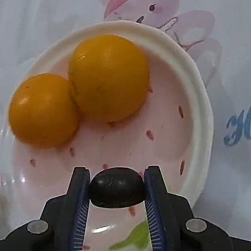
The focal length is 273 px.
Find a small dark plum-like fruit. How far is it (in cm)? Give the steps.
Position in the image: (117, 187)
Endpoints: (113, 167), (119, 208)
Span in the image = √((119 - 113)² + (208 - 167)²) = 41 px
Real span ≈ 1.8 cm
Depth = focal length × real span / span in the image = 273 × 1.8 / 41 = 12.0 cm
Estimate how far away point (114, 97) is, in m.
0.177
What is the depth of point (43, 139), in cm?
20.5
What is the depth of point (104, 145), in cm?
21.4
